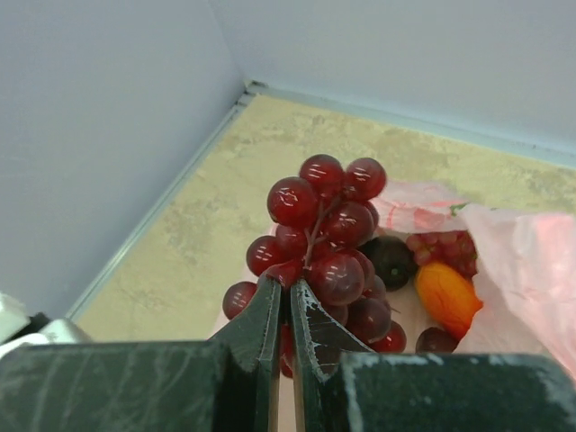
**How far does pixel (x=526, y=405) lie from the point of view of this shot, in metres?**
0.030 metres.

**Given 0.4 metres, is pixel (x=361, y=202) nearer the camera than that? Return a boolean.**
True

